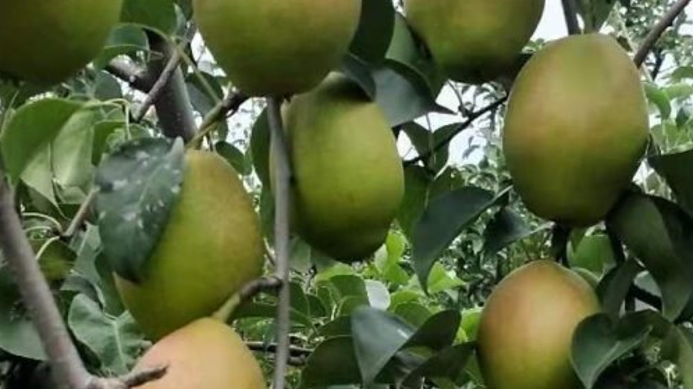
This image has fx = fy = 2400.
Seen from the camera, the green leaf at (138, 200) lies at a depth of 96.8 cm.
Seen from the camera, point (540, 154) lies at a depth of 102.3 cm.
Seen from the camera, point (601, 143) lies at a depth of 101.3 cm.
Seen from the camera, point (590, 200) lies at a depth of 103.1 cm.
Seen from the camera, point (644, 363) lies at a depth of 102.5 cm.
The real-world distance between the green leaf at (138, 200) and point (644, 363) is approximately 23.0 cm.
